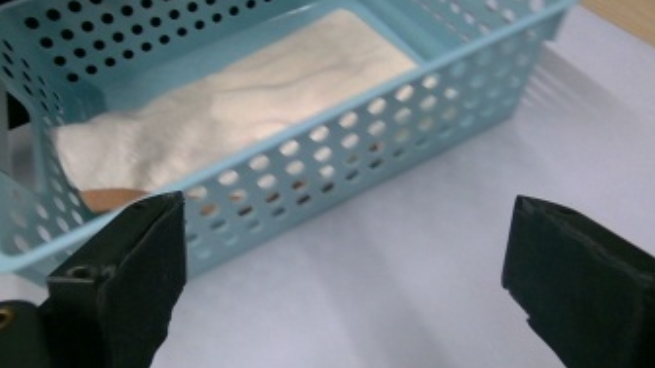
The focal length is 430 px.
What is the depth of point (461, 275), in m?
0.216
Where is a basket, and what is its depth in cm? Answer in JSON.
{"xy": [147, 14], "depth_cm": 31.8}
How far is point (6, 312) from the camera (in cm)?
6.1
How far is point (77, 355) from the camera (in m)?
0.064
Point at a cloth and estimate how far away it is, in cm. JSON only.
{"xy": [127, 150], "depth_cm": 26.7}
